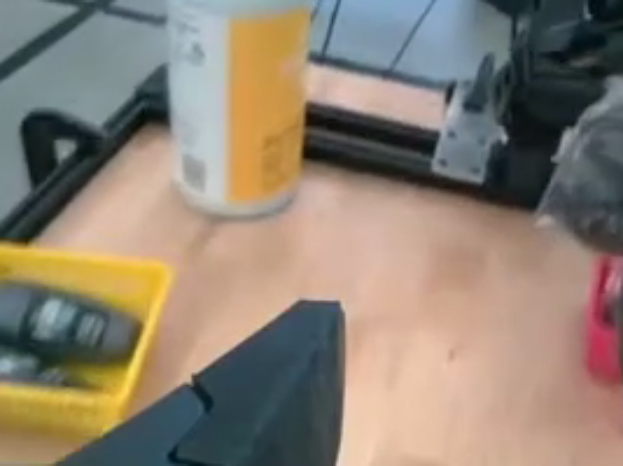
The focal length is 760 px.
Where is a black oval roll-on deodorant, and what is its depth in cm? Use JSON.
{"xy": [52, 322], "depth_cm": 47.5}
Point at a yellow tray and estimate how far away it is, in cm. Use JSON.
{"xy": [124, 280], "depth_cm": 50.2}
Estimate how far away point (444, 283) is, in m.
0.610
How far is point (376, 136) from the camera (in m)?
0.747
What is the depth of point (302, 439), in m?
0.080
